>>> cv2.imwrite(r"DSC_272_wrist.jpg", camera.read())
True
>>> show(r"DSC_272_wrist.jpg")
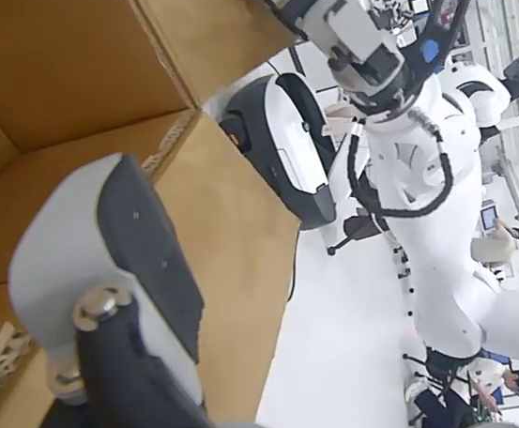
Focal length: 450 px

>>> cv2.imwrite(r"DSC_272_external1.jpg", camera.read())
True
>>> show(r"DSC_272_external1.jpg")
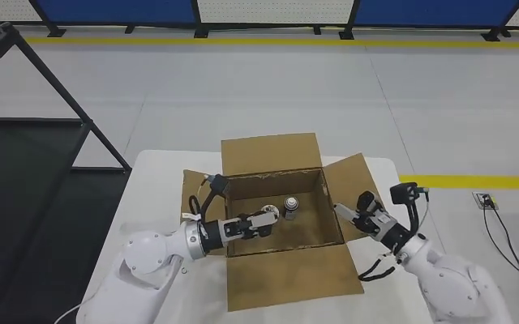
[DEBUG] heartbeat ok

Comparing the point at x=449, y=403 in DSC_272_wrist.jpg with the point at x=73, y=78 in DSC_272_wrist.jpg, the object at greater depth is the point at x=449, y=403 in DSC_272_wrist.jpg.
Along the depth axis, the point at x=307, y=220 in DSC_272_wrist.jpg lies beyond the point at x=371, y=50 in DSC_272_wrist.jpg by 182.2 cm.
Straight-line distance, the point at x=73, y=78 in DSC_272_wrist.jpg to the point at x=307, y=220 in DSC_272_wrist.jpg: 183.4 cm.
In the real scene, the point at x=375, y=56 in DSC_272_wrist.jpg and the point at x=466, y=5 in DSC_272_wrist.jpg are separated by 7.8 cm, point to point.
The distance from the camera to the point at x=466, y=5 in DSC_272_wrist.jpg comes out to 28.9 cm.
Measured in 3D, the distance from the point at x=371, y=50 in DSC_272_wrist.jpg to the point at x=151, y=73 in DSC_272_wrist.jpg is 14.7 cm.
